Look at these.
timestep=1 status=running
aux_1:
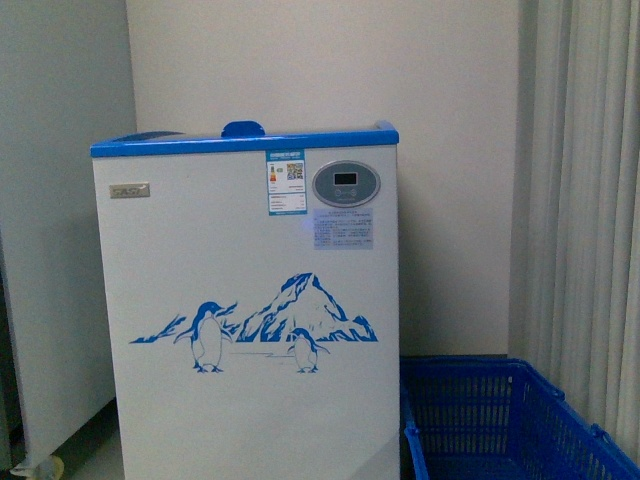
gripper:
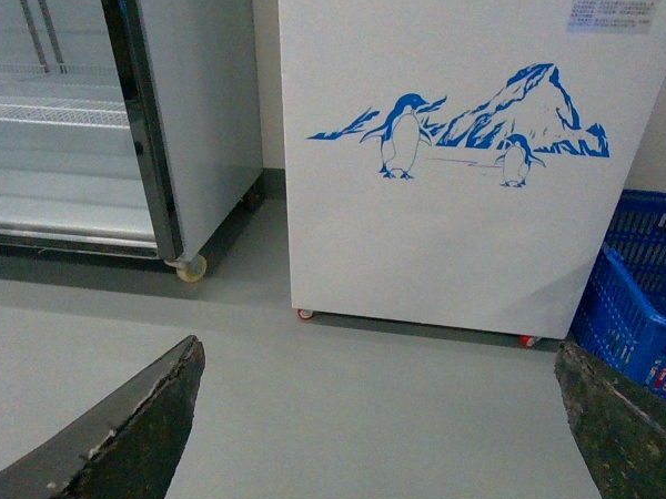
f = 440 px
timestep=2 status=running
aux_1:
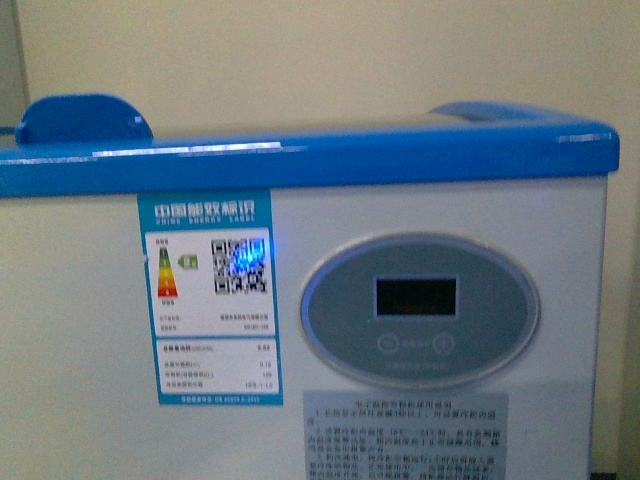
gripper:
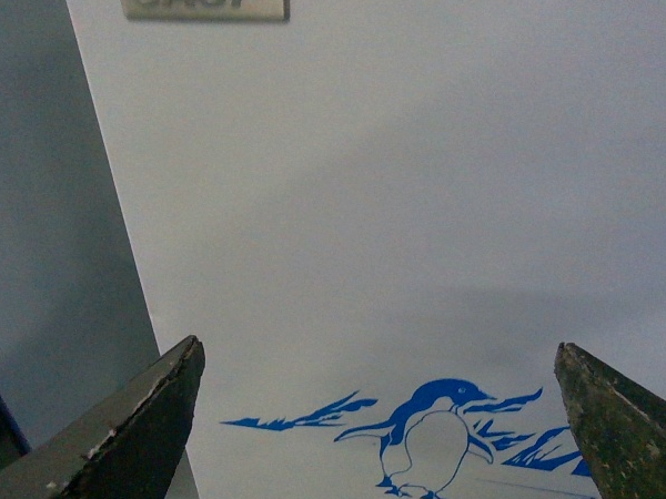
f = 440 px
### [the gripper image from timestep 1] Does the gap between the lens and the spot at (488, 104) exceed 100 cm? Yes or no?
no

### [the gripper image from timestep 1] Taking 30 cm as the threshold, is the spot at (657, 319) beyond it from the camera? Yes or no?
yes

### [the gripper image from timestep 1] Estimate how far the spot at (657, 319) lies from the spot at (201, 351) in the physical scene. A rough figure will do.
Somewhere around 68 cm.

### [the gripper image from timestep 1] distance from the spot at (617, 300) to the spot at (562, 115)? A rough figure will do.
The distance is about 31 cm.

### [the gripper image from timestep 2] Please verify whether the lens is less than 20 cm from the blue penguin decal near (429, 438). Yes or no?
no

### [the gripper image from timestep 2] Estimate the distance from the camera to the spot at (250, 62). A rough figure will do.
About 19 cm from the camera.

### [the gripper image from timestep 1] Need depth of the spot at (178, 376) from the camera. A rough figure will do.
Its depth is about 9 cm.

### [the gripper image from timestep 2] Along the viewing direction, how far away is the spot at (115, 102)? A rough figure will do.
21 cm or so.

